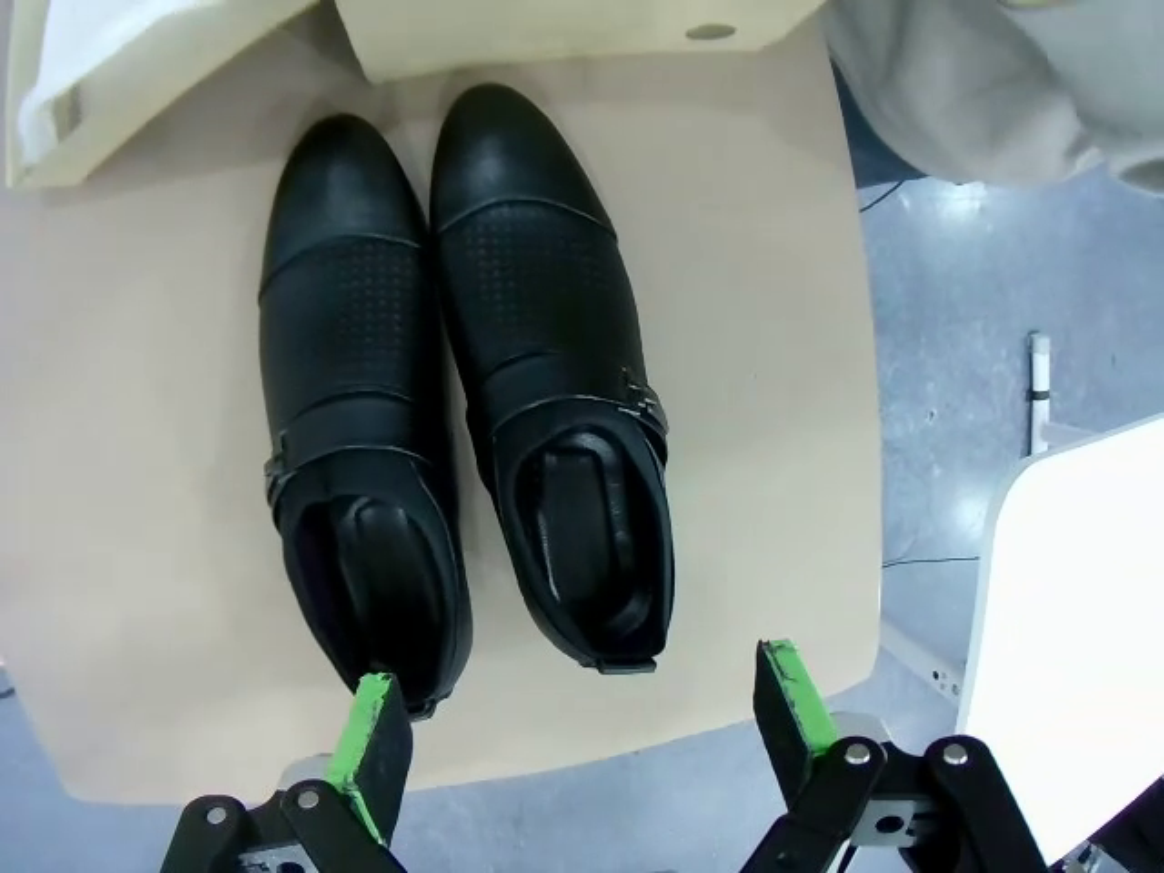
To fit around the shoes at (546, 362), the fingers should spread 7.8 cm.
In camera coordinates, the shoes at (546, 362) has a depth of 24.6 cm.
